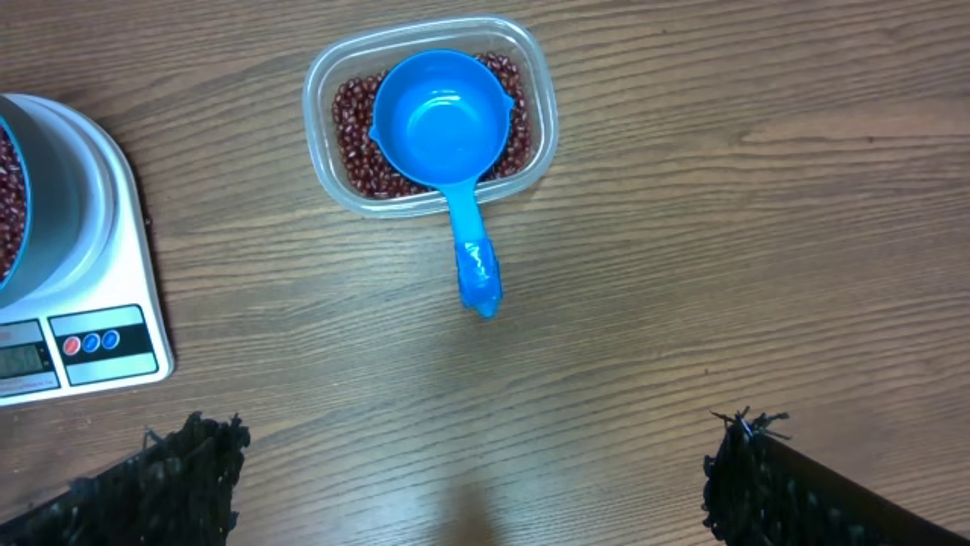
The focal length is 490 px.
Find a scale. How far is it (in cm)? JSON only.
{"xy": [82, 328], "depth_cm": 36.2}
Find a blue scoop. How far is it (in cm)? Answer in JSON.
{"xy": [443, 103], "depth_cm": 35.1}
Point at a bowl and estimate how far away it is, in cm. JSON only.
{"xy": [369, 53], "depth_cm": 31.8}
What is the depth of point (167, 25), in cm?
37.1
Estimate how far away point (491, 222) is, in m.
0.391
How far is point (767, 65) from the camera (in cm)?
39.3
